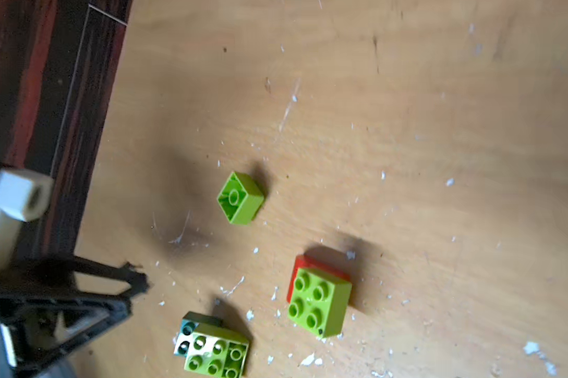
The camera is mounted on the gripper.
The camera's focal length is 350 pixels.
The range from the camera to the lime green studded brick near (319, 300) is 20.9 centimetres.
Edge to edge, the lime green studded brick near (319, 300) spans 3.5 centimetres.
